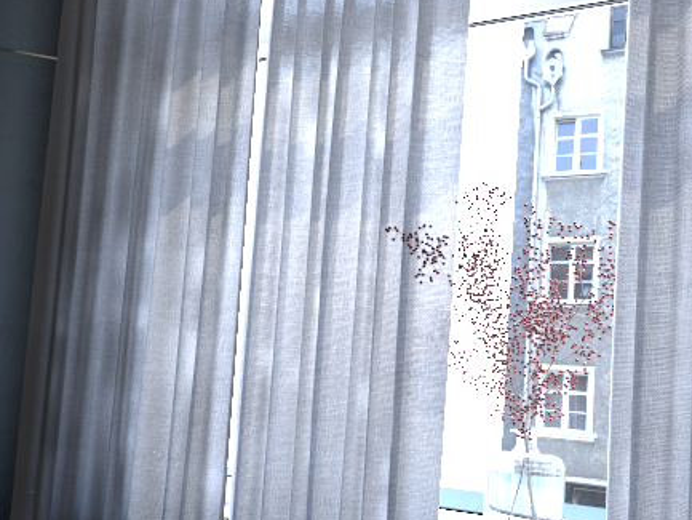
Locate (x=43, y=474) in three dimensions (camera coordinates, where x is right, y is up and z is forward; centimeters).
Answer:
(-87, -62, 414)

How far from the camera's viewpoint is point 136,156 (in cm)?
405

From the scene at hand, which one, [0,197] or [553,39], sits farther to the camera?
[0,197]

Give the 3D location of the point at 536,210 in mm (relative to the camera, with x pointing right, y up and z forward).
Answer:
(466, 122, 3477)

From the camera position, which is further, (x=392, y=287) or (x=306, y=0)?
(x=306, y=0)

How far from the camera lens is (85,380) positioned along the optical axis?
13.4ft

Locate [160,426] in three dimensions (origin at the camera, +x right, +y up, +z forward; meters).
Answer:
(-0.50, -0.44, 3.82)

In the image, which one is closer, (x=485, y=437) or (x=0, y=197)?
(x=485, y=437)

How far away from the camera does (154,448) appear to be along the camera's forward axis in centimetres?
381

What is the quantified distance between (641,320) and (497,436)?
33.3 inches

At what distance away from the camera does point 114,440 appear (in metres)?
3.90

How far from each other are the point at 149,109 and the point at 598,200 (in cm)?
134

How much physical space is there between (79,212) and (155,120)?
1.41 ft

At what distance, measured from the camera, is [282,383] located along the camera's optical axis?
3427 millimetres

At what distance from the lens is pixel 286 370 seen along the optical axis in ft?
11.2

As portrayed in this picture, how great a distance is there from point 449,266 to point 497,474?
469 millimetres

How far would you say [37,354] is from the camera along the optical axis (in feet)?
13.9

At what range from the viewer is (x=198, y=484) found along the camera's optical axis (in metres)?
3.64

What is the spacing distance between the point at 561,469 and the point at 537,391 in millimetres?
284

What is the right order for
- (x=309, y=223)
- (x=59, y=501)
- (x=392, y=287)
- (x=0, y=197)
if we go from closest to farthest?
(x=392, y=287), (x=309, y=223), (x=59, y=501), (x=0, y=197)

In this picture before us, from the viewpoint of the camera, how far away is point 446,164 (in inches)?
125

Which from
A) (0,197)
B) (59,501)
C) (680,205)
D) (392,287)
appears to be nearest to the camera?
(680,205)

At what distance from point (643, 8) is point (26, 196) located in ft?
7.56
